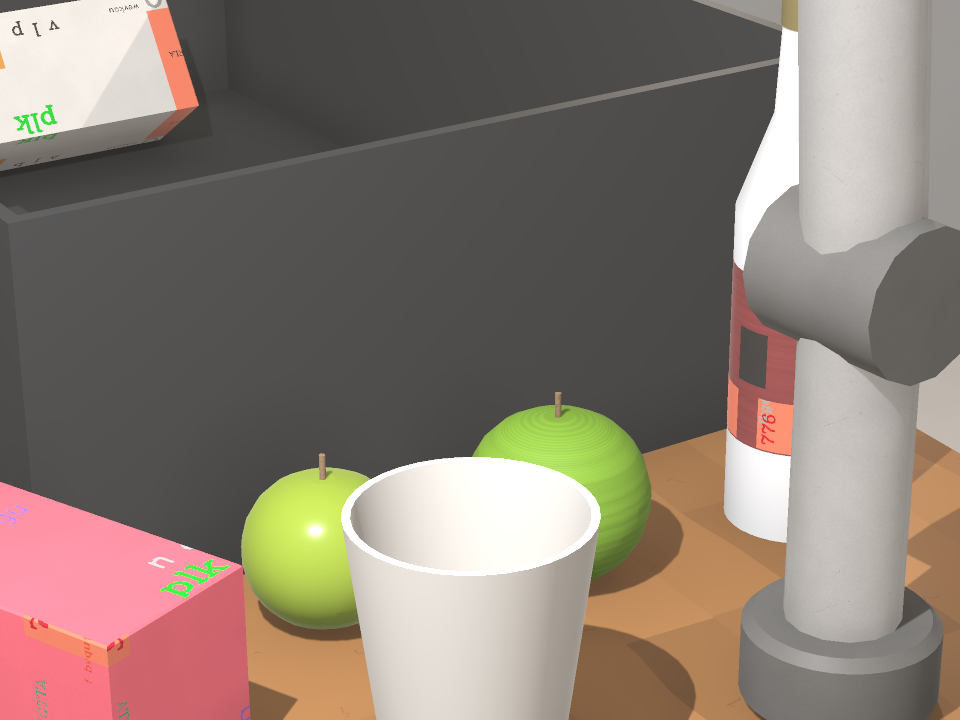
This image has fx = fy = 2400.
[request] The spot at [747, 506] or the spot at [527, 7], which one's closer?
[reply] spot at [747, 506]
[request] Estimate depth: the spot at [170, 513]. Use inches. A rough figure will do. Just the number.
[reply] 37
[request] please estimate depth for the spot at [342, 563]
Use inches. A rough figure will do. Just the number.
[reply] 36
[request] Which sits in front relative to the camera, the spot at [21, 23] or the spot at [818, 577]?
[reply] spot at [818, 577]
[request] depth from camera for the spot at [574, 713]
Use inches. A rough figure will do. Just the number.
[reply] 35
